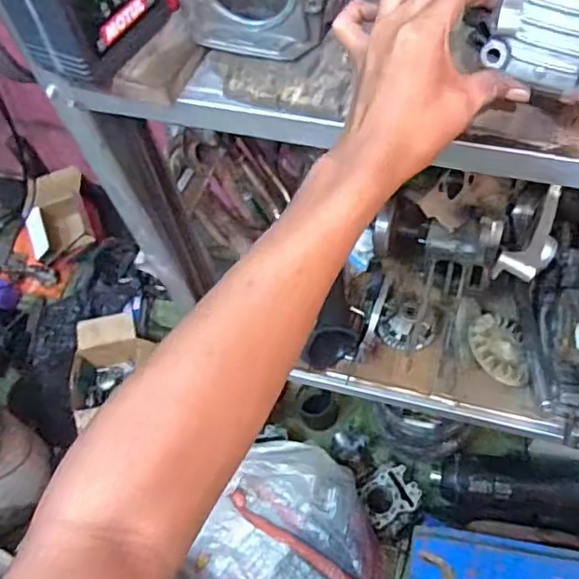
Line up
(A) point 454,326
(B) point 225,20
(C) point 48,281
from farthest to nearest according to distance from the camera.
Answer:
(C) point 48,281 → (A) point 454,326 → (B) point 225,20

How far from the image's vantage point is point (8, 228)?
1.83 metres

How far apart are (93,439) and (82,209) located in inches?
59.92

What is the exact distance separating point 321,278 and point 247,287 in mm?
48

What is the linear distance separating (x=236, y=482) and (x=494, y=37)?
104.8cm

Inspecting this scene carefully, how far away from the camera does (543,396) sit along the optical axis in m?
0.84

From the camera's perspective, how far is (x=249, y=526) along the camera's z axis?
118.8cm

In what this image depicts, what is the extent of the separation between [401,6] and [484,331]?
0.66 meters

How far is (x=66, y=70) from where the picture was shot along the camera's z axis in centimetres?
49.0

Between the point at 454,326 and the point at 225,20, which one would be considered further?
the point at 454,326

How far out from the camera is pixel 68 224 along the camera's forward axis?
1740mm

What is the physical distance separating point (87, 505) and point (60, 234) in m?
1.56

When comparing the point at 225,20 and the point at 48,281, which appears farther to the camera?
the point at 48,281

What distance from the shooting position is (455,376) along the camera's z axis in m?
0.93

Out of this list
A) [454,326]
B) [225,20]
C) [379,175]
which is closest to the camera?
[379,175]

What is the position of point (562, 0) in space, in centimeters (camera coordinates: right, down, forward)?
(16.5, -17.5, 33.7)

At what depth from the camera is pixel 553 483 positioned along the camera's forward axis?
1.27m

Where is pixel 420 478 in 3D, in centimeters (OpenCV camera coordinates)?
(30.3, 42.7, 133.1)

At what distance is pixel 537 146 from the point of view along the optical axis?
434mm

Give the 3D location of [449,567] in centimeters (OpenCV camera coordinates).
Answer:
(22.9, 39.2, 82.5)

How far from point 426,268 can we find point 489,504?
1.966 ft

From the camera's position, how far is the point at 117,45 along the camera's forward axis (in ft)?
1.65
